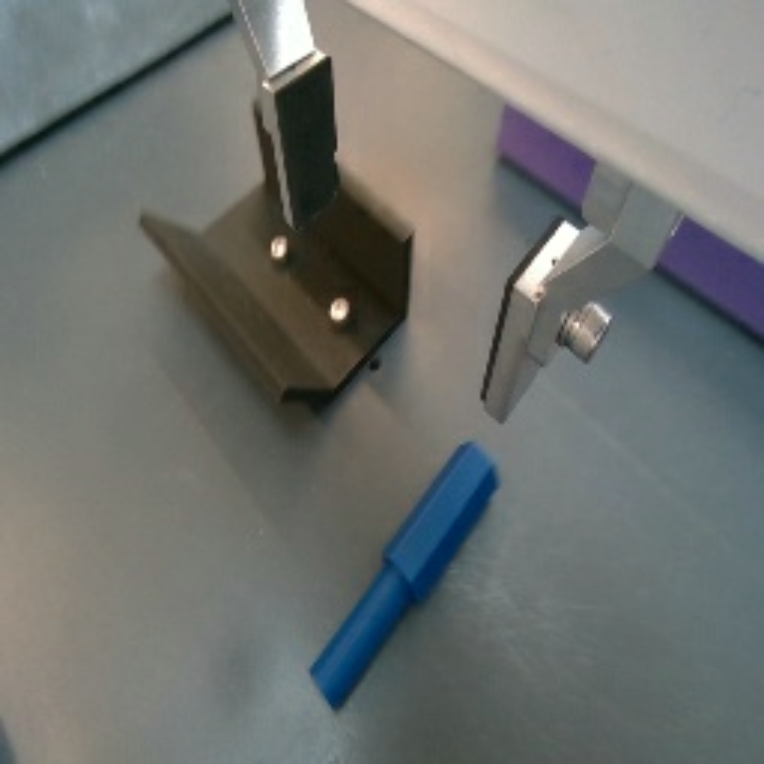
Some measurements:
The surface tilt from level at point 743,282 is 89°.
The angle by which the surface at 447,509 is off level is 4°.
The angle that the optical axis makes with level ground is 58°.
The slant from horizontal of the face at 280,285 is 0°.
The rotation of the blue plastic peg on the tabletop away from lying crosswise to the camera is 47°.
